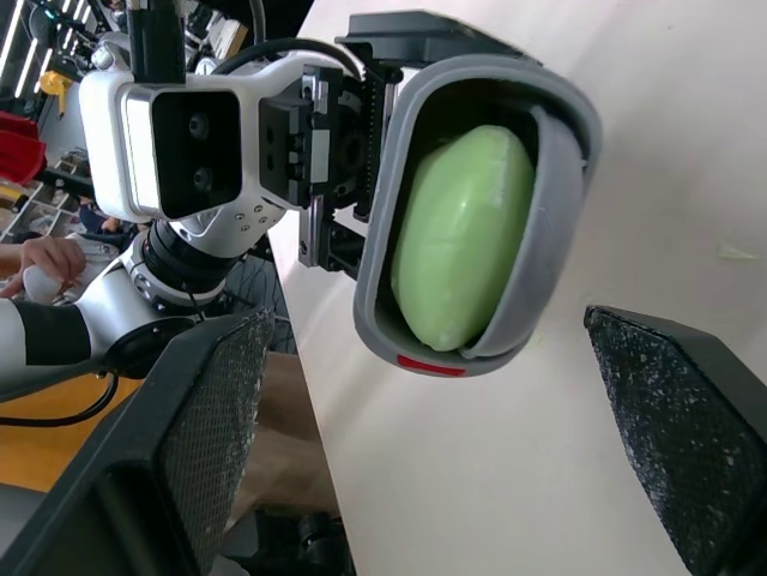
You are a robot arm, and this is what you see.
Question: What is the longest measurement of the green soap bar? I need it in inches.
Answer: The maximum extent of the green soap bar is roughly 1.7 inches.

Question: Measure the width of the green soap bar from the image. I need it in inches.
Answer: To grasp the green soap bar, the gripper must open about 0.9 inches.

Question: How far off is the green soap bar from whoever took this picture? I need it in inches.
Answer: The range from the camera to the green soap bar is 3.2 inches.

